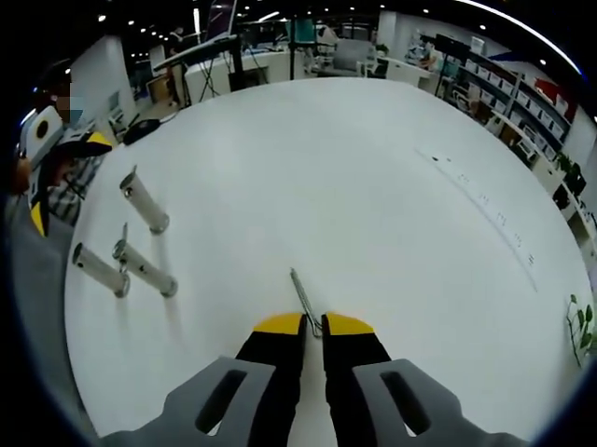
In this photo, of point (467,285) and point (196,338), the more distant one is point (467,285).
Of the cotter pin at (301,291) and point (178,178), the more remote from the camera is point (178,178).
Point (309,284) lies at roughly 0.138 metres from the camera.
